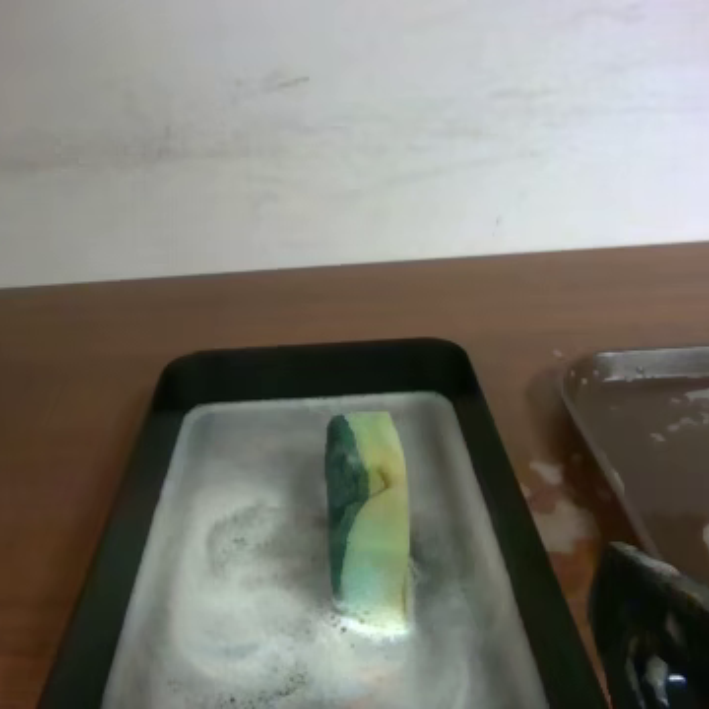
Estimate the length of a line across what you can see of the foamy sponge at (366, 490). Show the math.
True span ≈ 10.1 cm
Edges: (363, 412), (373, 626)
Apparent span = √((373 - 363)² + (626 - 412)²) = 214 px
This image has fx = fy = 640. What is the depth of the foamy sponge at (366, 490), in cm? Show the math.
Depth = focal length × true span / apparent span = 640 × 10.1 / 214 = 30.2 cm
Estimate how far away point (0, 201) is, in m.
0.613
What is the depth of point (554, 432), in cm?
37.8
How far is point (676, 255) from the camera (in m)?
0.569
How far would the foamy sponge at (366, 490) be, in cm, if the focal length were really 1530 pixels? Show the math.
Depth = focal length × true span / apparent span = 1530 × 10.1 / 214 = 72.2 cm
